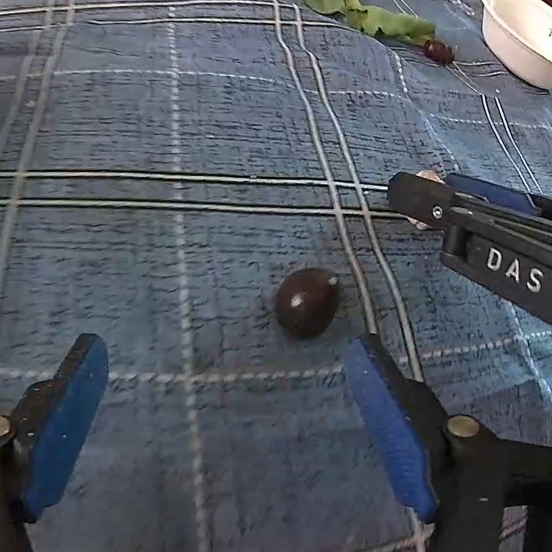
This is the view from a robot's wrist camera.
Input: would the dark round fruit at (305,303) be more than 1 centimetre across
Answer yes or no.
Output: yes
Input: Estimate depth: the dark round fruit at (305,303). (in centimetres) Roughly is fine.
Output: 14 centimetres
